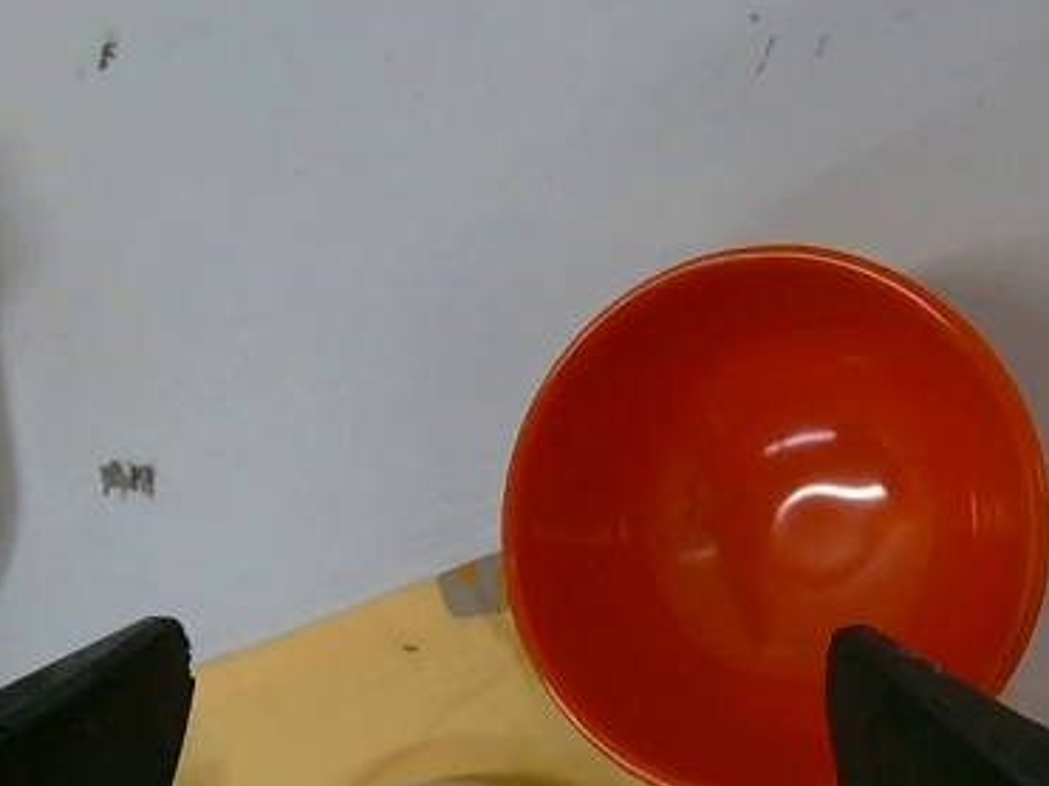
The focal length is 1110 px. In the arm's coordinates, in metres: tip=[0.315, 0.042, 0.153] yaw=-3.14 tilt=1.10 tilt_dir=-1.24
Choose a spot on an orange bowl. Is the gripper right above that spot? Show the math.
Orange bowl: pixel (776, 515)
Where the gripper would land: (788, 651)
Error right in the picture ≈ -0.002 m
Error up in the picture ≈ 0.029 m
Picture right, in the arm's axes = (cos(yaw), sin(yaw)) = (cos(-3.14), sin(-3.14)) = (-1.000, -0.002)
Picture up, in the arm's axes = (-sin(yaw), cos(yaw)) = (0.002, -1.000)
Move = error right × picture right + error up × picture up = -0.002 × (-1.000, -0.002) + 0.029 × (0.002, -1.000) = (0.002, -0.029) m
Target = tip + move = (0.315, 0.042) + (0.002, -0.029) = (0.317, 0.013) m
Length of the move = √(0.002² + (-0.029)²) = 0.029 m
Lined up (within 0.02 m)? 0.029 ≥ 0.02, so no
